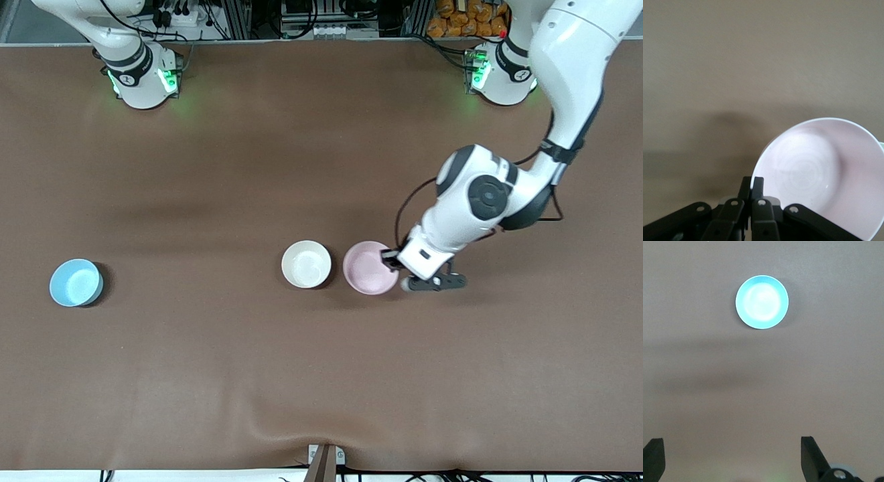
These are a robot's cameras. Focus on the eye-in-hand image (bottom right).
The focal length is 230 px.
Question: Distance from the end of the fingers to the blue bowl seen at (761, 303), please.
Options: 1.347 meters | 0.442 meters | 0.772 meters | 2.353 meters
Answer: 0.442 meters

